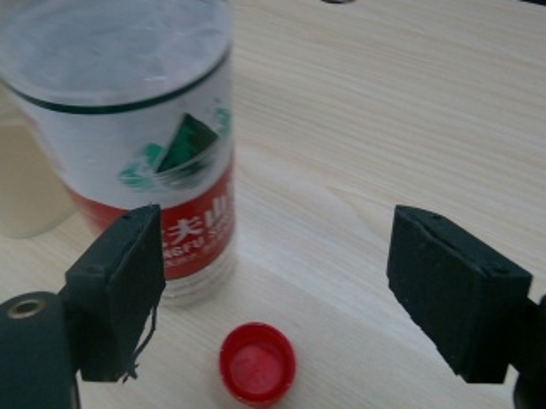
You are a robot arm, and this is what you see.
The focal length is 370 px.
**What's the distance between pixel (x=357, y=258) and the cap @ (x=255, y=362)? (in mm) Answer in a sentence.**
Taking depth into account, pixel (x=357, y=258) and the cap @ (x=255, y=362) are 78 millimetres apart.

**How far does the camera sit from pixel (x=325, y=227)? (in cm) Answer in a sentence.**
The depth of pixel (x=325, y=227) is 21.4 centimetres.

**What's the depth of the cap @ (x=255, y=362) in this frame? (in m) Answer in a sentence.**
The cap @ (x=255, y=362) is at a depth of 0.163 metres.

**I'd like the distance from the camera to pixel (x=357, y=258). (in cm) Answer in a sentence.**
Pixel (x=357, y=258) is at a depth of 20.3 centimetres.

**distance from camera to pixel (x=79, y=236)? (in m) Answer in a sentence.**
Pixel (x=79, y=236) sits 0.201 metres from the camera.

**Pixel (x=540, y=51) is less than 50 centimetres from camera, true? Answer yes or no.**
yes

